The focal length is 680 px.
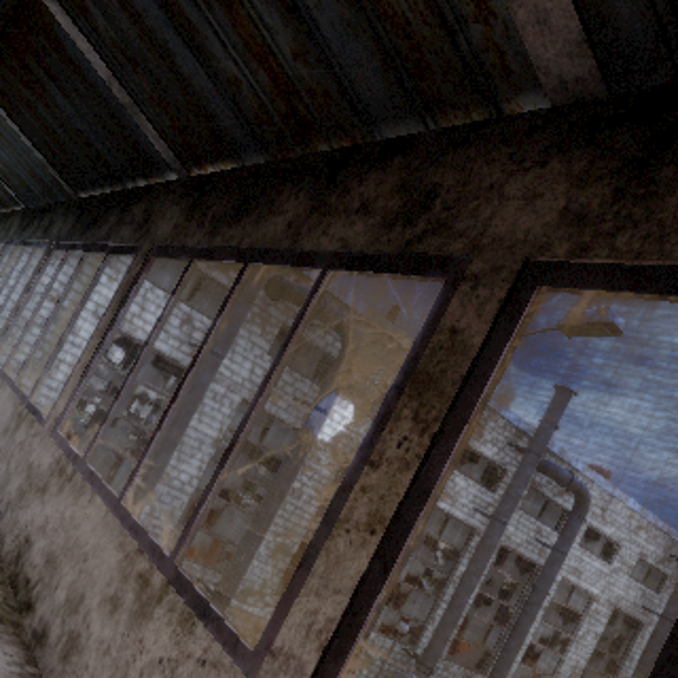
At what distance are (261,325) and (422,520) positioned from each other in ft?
59.8

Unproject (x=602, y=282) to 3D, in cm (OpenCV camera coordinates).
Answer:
(67, -14, 195)

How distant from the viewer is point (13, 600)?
11.6ft

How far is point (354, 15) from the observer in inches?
106

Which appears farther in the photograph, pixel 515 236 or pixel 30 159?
pixel 30 159

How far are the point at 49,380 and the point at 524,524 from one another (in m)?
19.9

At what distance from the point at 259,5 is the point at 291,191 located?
0.87 meters

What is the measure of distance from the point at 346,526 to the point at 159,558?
3.50 feet

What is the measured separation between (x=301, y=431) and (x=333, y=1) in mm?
17902

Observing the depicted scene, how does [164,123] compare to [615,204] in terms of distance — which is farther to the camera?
[164,123]

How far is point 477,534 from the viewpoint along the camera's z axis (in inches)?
1056

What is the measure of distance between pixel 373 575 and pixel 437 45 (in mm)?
1825

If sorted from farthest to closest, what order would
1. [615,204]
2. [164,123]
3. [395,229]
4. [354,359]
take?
1. [354,359]
2. [164,123]
3. [395,229]
4. [615,204]

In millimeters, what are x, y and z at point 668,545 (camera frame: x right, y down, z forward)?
(15072, 9883, 34550)

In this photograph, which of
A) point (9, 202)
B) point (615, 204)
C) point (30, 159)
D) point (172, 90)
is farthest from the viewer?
point (9, 202)

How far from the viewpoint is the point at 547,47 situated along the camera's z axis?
227cm

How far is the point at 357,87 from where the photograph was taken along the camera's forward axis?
2993 mm

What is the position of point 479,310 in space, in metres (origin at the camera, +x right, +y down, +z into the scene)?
(0.41, -0.08, 2.18)

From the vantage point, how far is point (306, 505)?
21864 millimetres

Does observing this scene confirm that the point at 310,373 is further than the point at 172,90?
Yes

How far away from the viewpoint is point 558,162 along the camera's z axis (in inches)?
89.4

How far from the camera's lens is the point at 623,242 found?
1948mm

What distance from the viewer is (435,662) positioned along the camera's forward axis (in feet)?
80.8
